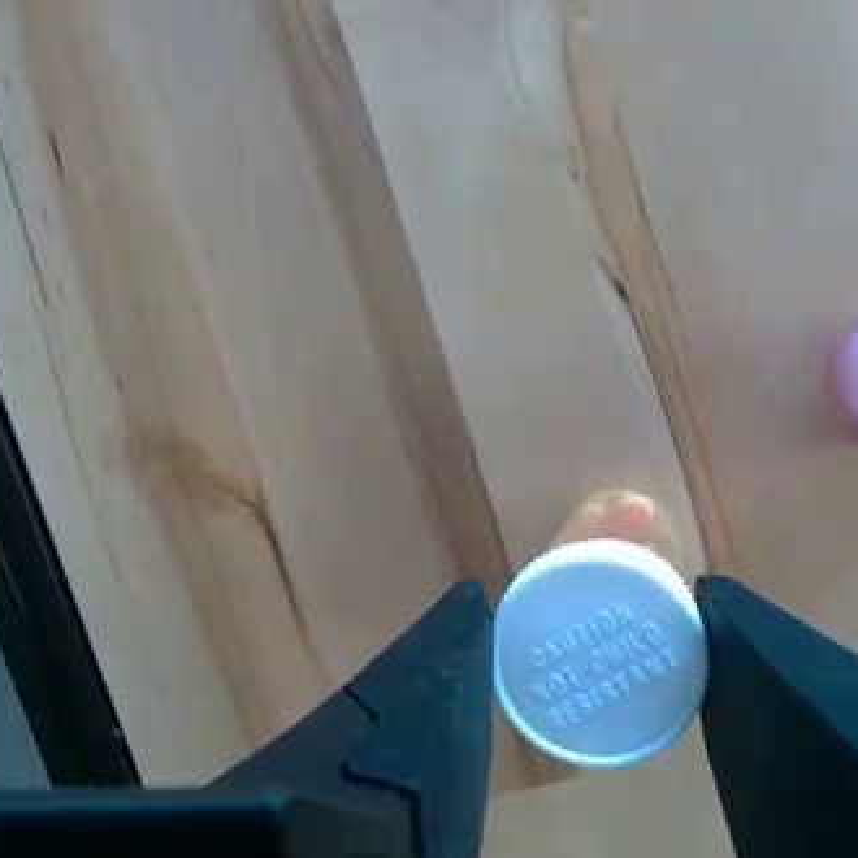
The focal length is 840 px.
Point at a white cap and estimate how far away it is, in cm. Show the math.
Location: (599, 638)
Edge pixels: (600, 542), (600, 765)
Apparent span = 765 − 542 = 223 px
True span ≈ 2.7 cm
Distance = focal length × true span / apparent span = 840 × 2.7 / 223 = 10.2 cm
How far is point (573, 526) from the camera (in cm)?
16.1
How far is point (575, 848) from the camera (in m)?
0.172
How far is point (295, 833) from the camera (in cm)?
3.6
